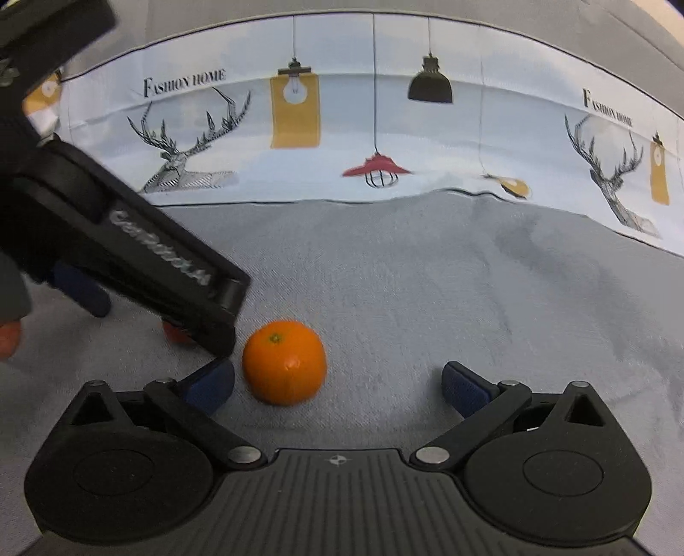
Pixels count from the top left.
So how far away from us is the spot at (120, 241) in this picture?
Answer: 6.5 centimeters
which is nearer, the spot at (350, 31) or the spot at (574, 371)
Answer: the spot at (574, 371)
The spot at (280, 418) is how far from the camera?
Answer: 12.3 centimeters
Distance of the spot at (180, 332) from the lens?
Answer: 14.5 centimeters
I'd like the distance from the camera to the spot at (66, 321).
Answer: 15.3 centimeters
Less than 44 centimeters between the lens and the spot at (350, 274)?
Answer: yes
